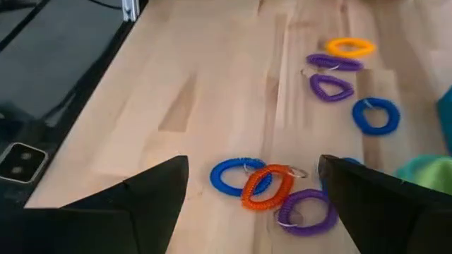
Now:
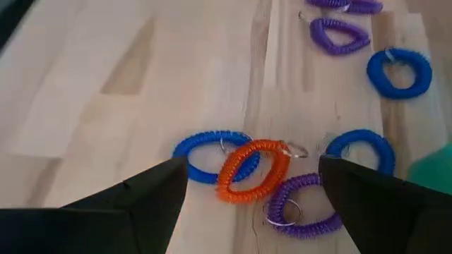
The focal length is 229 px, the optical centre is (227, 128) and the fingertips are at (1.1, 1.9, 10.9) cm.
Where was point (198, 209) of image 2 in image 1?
[226, 214]
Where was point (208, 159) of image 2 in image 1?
[235, 178]
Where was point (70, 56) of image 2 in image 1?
[136, 102]
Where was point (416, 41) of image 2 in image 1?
[390, 91]
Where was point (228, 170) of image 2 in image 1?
[250, 185]
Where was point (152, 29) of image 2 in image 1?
[195, 82]
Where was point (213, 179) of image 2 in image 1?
[239, 192]
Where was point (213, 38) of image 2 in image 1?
[238, 89]
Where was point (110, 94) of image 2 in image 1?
[165, 131]
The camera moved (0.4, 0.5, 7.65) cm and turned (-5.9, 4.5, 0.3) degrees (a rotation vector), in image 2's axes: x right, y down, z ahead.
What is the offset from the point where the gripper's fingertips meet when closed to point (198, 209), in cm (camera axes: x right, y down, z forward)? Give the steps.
Same point in image 1: (226, 214)
Lens distortion: small
Corrected for the turn = (226, 214) rotated by (5.9, -4.5, -0.3) degrees = (209, 188)
Parallax in y = 188 - 209 = -21 px
Pixels from centre = 188 - 128 = 60 px
Depth = (focal length * move down - pixels from centre * move ahead) / parallax = (229 * 0.5 - 60 * 7.65) / (-21) = (114.5 - 459) / (-21) = -344.5 / (-21) = 16.4 cm
Right of the camera = (x - centre x) * depth / focal length = (198 - 227) * 16.4 / 229 = -2.1 cm
Down from the camera = (y - centre y) * depth / focal length = (209 - 128) * 16.4 / 229 = 5.8 cm
Offset = (right, down, depth) - fingertips = (-2.1, 5.8, 16.4) - (1.1, 1.9, 10.9) = (-3.2, 3.9, 5.5) cm
Between the fingers? no
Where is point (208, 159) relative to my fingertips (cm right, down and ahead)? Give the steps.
Same point in image 1: (235, 178)
Lens distortion: small
Corrected for the turn = (235, 178) rotated by (5.9, -4.5, -0.3) degrees = (217, 154)
Parallax in x = 217 - 208 = 9 px, too small to triangulate
Estimated depth ~ 17.7 cm
Right of the camera = (x - centre x) * depth / focal length = (208 - 227) * 17.7 / 229 = -1.5 cm
Down from the camera = (y - centre y) * depth / focal length = (159 - 128) * 17.7 / 229 = 2.4 cm
Offset = (right, down, depth) - fingertips = (-1.5, 2.4, 17.7) - (1.1, 1.9, 10.9) = (-2.6, 0.5, 6.8) cm
Between the fingers? no
